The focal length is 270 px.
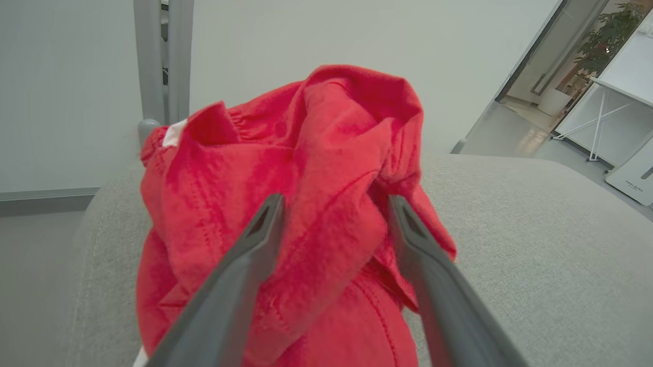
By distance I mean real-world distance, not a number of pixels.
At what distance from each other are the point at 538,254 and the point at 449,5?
0.545 meters

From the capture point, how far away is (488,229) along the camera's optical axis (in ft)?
0.928

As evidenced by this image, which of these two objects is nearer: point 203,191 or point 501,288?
point 203,191

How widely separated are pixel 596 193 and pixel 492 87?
1.427 ft

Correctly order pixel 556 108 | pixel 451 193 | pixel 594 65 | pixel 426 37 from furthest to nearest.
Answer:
pixel 556 108
pixel 594 65
pixel 426 37
pixel 451 193

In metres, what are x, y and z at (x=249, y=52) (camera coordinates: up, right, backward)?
(0.229, -0.134, -0.455)

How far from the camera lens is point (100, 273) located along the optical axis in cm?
16.5

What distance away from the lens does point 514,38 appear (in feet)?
2.336

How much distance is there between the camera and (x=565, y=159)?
7.804 ft

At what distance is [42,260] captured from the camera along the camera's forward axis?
0.427 metres

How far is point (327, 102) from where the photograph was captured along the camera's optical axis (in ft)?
0.421

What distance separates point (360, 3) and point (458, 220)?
0.428 m

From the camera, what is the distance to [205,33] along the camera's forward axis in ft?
1.340

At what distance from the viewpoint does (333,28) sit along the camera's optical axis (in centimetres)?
48.8

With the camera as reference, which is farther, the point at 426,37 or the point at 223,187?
the point at 426,37

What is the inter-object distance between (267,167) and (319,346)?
0.080m

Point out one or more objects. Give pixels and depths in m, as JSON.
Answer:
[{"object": "clothing", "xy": [305, 148], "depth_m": 0.114}]

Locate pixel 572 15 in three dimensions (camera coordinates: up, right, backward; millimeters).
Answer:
(2056, 3005, -3016)
